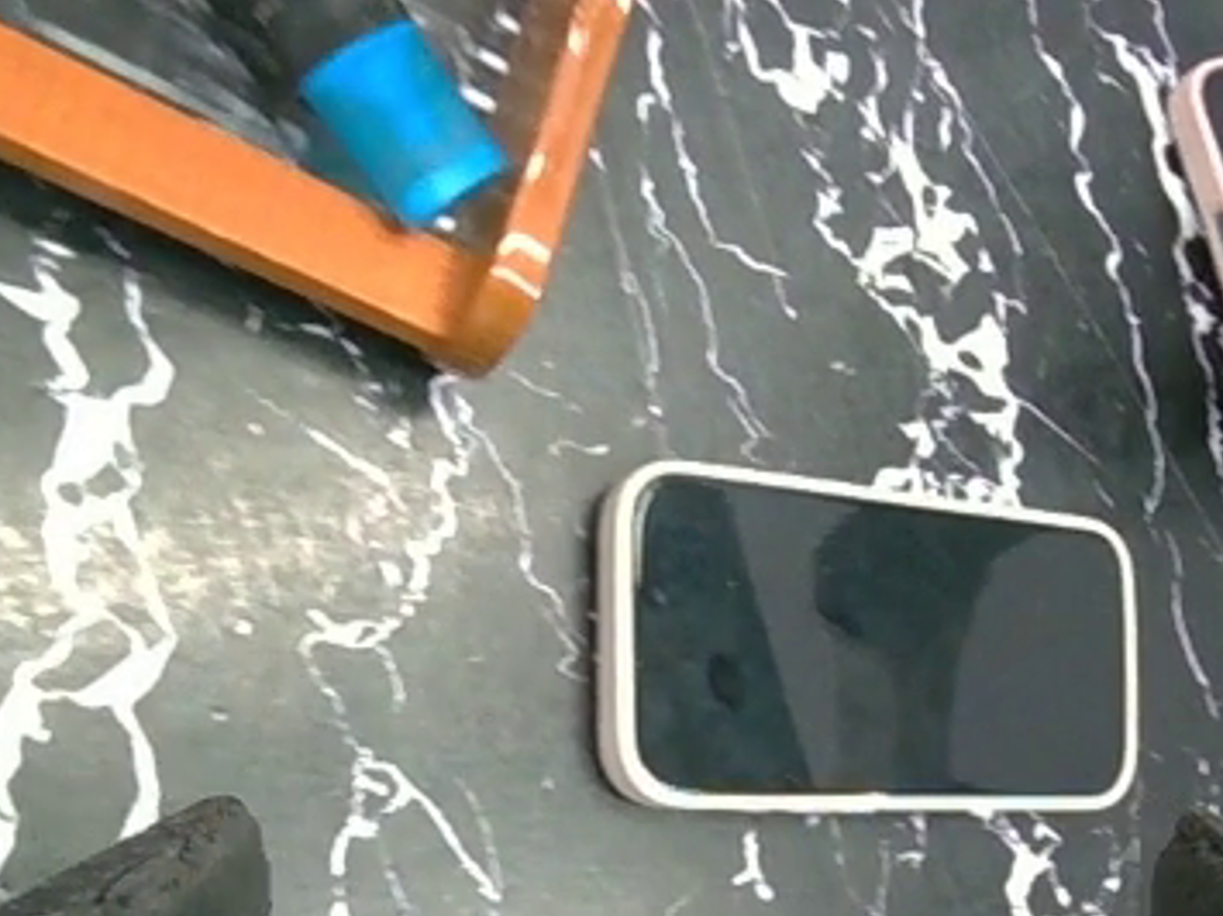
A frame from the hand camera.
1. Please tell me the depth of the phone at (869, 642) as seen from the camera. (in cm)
approximately 34.8 centimeters
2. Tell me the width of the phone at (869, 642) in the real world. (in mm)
approximately 75 millimeters
